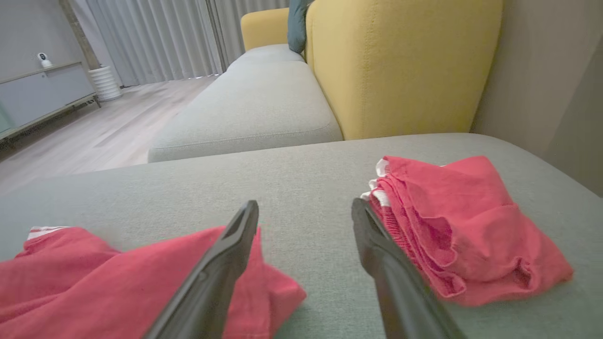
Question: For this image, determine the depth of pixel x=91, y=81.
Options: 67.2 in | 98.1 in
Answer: 98.1 in

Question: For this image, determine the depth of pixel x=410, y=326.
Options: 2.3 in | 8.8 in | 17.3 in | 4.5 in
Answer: 2.3 in

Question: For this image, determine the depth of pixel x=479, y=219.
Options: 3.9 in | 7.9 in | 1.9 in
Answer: 7.9 in

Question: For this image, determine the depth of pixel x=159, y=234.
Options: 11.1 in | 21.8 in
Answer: 11.1 in

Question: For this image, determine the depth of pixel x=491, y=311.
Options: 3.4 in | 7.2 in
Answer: 7.2 in

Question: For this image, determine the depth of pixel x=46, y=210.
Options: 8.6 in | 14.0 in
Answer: 14.0 in

